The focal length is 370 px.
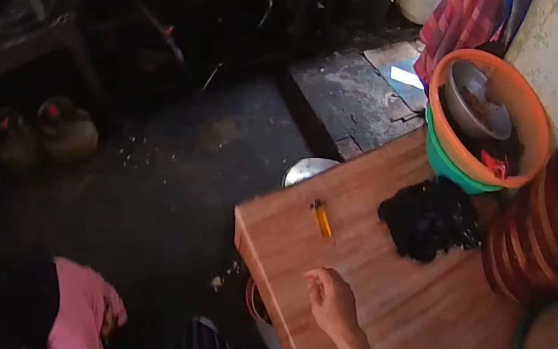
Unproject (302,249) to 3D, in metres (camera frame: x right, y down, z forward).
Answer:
(0.051, 0.146, 0.722)

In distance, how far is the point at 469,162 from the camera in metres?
0.661

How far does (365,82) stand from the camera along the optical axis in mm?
2053

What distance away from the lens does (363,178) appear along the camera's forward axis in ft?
2.699

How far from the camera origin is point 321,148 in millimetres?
1802

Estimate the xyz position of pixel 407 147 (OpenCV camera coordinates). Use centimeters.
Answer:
(32.3, -6.0, 87.5)

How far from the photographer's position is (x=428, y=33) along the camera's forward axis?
1.098 m

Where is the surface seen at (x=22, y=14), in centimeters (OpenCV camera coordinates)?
(-86.6, -57.4, 97.1)

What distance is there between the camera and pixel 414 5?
2.066 m

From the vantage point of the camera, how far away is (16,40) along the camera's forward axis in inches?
39.34

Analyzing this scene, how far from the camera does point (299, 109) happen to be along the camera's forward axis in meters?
1.928

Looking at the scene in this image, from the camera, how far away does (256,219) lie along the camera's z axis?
74.1cm

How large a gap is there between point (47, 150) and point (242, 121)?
3.229 feet

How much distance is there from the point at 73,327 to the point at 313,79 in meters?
1.727
